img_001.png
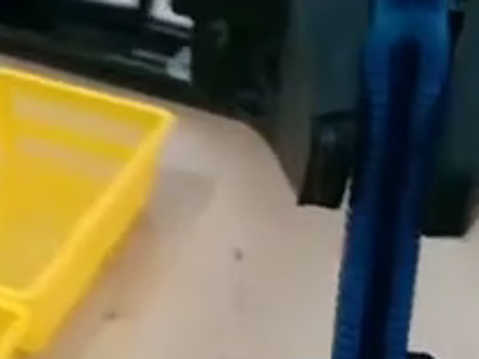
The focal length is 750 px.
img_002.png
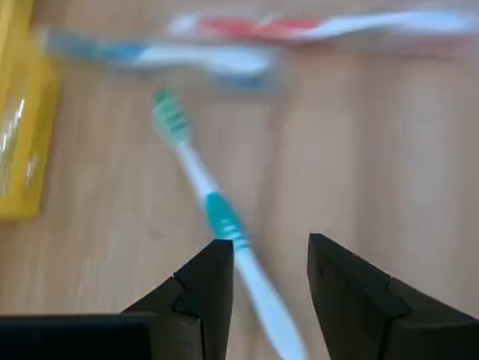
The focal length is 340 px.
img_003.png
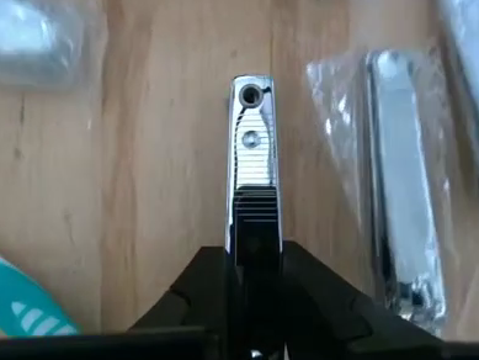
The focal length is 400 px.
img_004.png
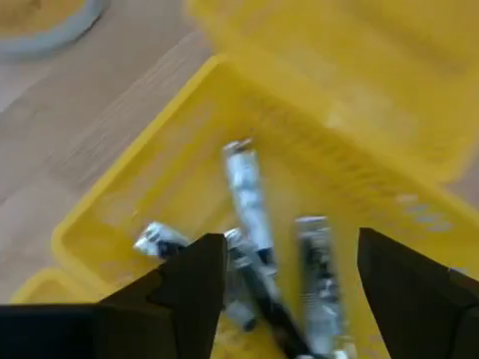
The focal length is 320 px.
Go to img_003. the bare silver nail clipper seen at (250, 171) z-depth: 10.3 centimetres.
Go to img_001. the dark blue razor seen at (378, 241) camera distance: 8.9 centimetres.
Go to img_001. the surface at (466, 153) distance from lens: 10.0 centimetres.
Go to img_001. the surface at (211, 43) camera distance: 13.1 centimetres.
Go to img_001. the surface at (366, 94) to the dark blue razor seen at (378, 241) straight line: 1.8 centimetres.
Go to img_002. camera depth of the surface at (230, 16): 21.7 centimetres.
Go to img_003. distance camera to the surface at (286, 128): 11.5 centimetres.
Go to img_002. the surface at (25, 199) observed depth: 18.5 centimetres.
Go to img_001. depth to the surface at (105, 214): 37.3 centimetres.
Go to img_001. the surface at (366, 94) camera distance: 9.0 centimetres.
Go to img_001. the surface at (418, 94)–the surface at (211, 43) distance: 5.2 centimetres.
